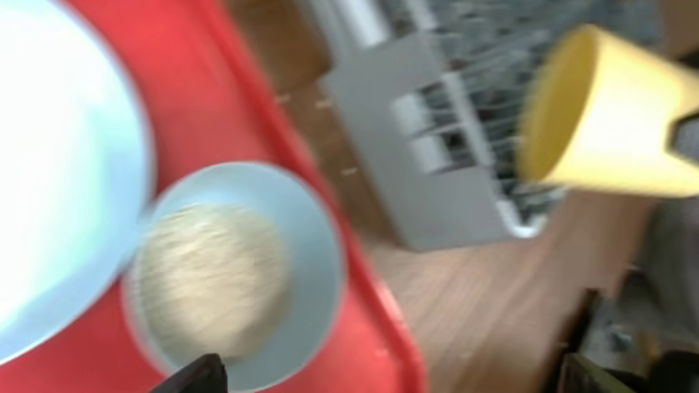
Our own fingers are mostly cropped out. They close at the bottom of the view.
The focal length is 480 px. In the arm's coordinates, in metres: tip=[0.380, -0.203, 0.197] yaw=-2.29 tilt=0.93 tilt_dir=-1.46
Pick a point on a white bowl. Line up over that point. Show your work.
White bowl: at (253, 185)
Spot straight below the gripper: (122, 322)
Error right in the picture ≈ 0.055 m
Error up in the picture ≈ 0.078 m
Picture right, in the arm's axes = (cos(yaw), sin(yaw)) = (cos(-2.29), sin(-2.29)) = (-0.659, -0.752)
Picture up, in the arm's axes = (-sin(yaw), cos(yaw)) = (0.752, -0.659)
Move = error right · picture right + error up · picture up = 0.055 · (-0.659, -0.752) + 0.078 · (0.752, -0.659) = (0.022, -0.093) m
Goal = tip + move = (0.380, -0.203) + (0.022, -0.093) = (0.402, -0.296) m
Length of the move = √(0.022² + (-0.093)²) = 0.096 m
Already lined up (within 0.02 m)? 0.096 ≥ 0.02, so no
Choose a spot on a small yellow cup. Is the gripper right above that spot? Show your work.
Small yellow cup: at (611, 95)
Spot straight below the gripper: (122, 322)
Error right in the picture ≈ 0.128 m
Error up in the picture ≈ 0.100 m
Picture right, in the arm's axes = (cos(yaw), sin(yaw)) = (cos(-2.29), sin(-2.29)) = (-0.659, -0.752)
Picture up, in the arm's axes = (-sin(yaw), cos(yaw)) = (0.752, -0.659)
Move = error right · picture right + error up · picture up = 0.128 · (-0.659, -0.752) + 0.100 · (0.752, -0.659) = (-0.009, -0.162) m
Goal = tip + move = (0.380, -0.203) + (-0.009, -0.162) = (0.371, -0.365) m
Length of the move = √((-0.009)² + (-0.162)²) = 0.162 m
Lined up (within 0.02 m)? 0.162 ≥ 0.02, so no
